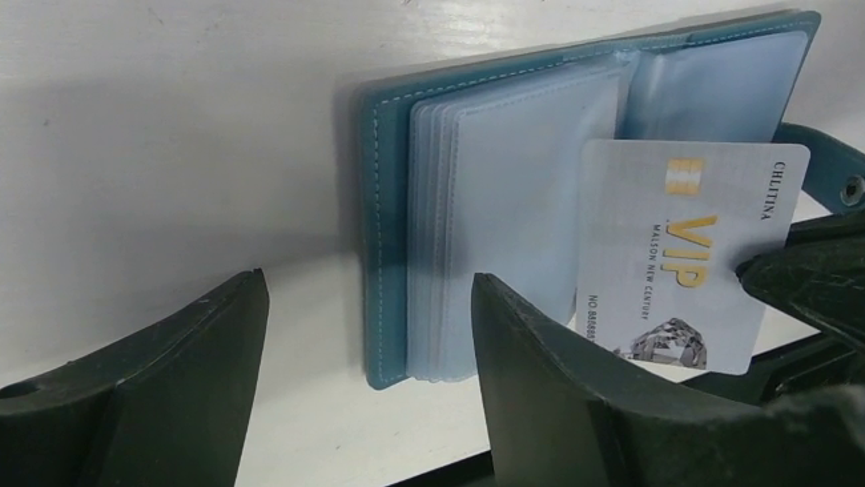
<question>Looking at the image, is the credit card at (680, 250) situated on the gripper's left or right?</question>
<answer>My answer: right.</answer>
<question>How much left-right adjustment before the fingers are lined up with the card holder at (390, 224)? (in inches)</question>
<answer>I'd say 0.2 inches to the right.</answer>
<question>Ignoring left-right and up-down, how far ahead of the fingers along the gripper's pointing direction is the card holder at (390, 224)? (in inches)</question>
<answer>0.5 inches forward.</answer>
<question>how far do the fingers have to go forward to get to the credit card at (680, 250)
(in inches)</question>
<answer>0.7 inches forward.</answer>
